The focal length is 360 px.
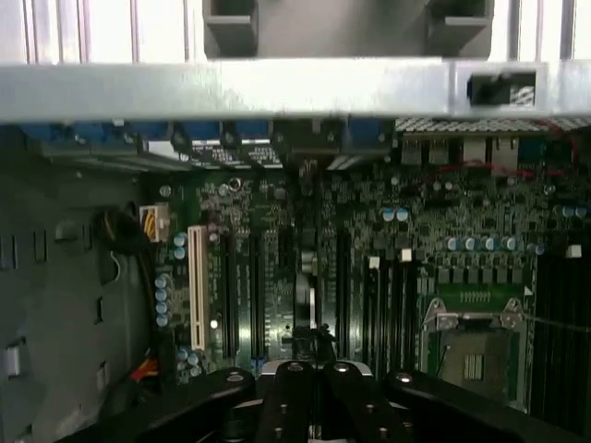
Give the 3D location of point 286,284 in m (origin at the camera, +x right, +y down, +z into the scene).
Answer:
(-0.006, 0.042, 0.261)

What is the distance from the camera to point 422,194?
0.253 meters

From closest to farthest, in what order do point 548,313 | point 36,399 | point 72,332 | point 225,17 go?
point 36,399 → point 72,332 → point 225,17 → point 548,313

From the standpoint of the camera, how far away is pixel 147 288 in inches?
10.04

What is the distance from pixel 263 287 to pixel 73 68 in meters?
0.186

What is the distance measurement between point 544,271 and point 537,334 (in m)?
0.047

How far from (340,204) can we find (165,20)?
0.611ft

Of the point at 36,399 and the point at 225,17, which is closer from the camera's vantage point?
the point at 36,399

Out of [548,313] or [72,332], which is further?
[548,313]

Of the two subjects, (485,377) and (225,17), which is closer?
(225,17)

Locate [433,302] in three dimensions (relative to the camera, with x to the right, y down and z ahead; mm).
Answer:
(100, 55, 260)

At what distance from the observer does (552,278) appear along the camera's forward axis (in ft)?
0.837

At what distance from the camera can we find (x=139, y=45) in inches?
10.47

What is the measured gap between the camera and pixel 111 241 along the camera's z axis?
19.7 centimetres

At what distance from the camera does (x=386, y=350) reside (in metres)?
0.262

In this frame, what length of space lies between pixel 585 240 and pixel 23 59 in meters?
0.426

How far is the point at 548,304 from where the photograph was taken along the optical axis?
0.846 feet

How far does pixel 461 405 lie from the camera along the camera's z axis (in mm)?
86

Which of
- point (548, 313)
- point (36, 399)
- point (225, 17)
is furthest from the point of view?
point (548, 313)

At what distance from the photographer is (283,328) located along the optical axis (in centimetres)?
26.3

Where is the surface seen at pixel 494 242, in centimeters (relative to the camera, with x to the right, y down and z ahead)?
(13.9, 1.2, 25.2)

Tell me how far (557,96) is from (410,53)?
0.602 ft

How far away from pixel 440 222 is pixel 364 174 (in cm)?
6.4
